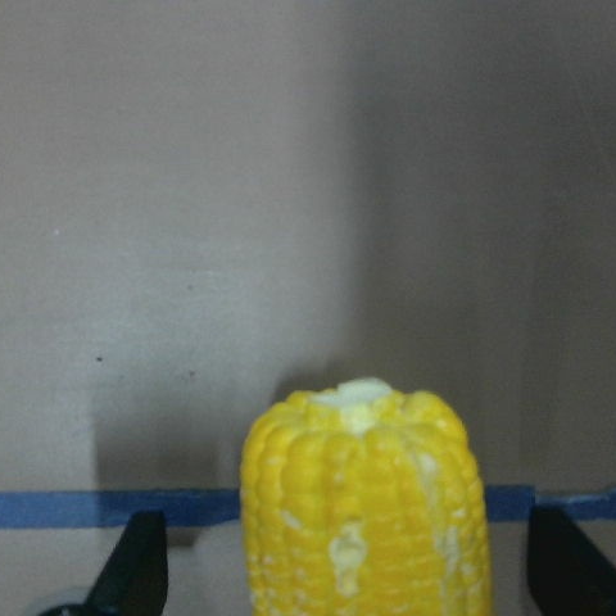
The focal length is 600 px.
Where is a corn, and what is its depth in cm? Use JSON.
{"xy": [365, 522], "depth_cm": 10.4}
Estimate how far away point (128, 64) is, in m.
0.144
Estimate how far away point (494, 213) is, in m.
0.148
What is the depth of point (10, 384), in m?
0.151
